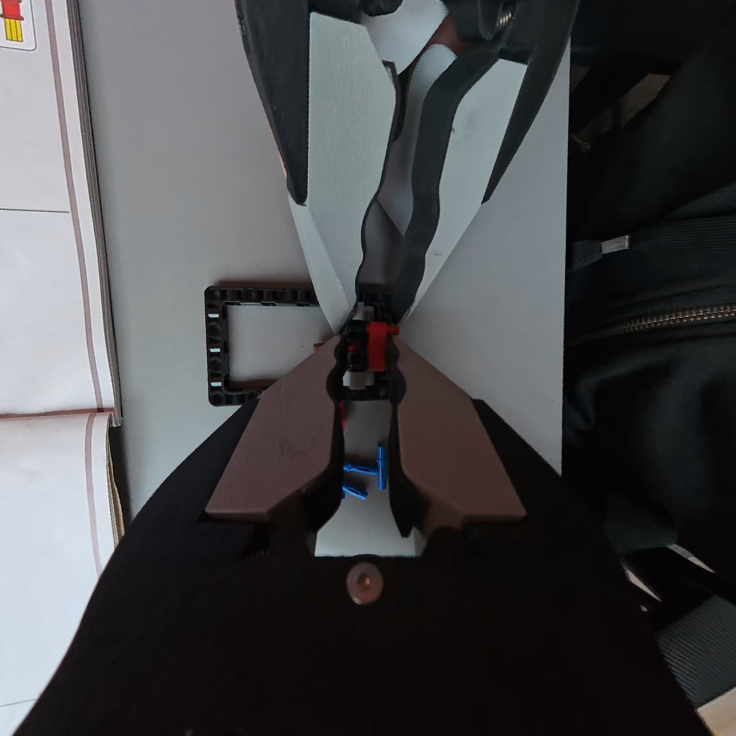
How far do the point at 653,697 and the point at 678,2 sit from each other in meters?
0.426

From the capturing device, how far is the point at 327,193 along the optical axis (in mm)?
94

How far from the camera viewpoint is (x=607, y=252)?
0.642 feet

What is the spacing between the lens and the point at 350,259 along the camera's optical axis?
0.113m

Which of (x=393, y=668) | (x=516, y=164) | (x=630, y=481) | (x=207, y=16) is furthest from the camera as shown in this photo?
(x=630, y=481)

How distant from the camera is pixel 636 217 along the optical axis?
0.622 ft

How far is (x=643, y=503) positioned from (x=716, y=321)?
0.393ft

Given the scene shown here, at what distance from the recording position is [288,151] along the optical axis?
0.274ft

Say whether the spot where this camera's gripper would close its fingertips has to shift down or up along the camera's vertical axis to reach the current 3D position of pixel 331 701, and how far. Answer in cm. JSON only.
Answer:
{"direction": "down", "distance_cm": 5.7}

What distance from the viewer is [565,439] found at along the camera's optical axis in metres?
0.228

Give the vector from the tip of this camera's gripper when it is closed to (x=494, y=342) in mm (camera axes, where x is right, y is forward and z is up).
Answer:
(75, 31, 0)

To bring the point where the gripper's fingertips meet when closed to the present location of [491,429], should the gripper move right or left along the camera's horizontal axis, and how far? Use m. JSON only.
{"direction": "right", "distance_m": 0.034}

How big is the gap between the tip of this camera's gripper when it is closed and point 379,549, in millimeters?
119

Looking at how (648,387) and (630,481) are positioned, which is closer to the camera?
(648,387)

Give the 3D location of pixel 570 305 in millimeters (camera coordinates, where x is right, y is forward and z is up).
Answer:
(141, 214, 43)

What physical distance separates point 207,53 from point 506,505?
0.216 metres

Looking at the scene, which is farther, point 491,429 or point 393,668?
point 491,429

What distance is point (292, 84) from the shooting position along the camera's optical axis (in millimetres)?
75

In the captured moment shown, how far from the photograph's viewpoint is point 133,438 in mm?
144

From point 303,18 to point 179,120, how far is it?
10.9 cm

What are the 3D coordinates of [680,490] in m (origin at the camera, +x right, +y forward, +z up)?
(0.183, 0.181, -0.071)

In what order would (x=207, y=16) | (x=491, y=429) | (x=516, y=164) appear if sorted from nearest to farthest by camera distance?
(x=491, y=429)
(x=207, y=16)
(x=516, y=164)

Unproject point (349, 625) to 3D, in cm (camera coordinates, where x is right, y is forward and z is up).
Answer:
(-0.3, 4.5, -3.8)

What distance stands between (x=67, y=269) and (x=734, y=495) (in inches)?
13.32

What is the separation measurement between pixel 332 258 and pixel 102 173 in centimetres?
11.7

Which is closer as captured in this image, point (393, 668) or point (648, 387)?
point (393, 668)

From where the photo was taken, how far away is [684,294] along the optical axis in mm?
165
